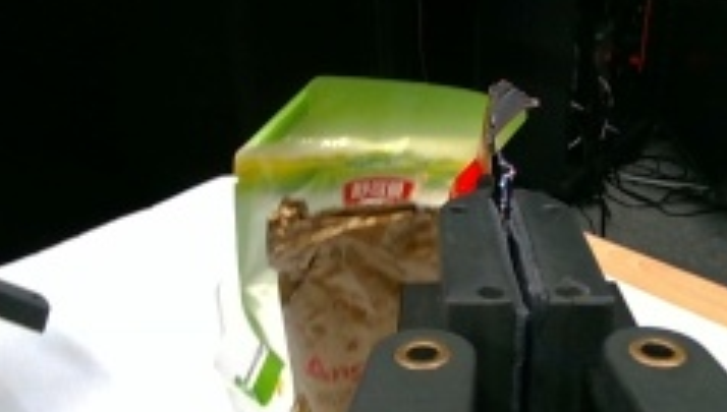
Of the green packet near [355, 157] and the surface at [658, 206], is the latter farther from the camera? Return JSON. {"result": true}
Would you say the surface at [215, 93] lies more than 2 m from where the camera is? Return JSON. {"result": false}
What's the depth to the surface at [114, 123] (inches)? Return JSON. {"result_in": 51.6}
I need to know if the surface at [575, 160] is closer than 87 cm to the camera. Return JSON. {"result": false}
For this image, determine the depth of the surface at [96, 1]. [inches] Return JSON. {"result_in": 47.7}
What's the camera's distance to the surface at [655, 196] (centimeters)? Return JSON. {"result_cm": 185.5}
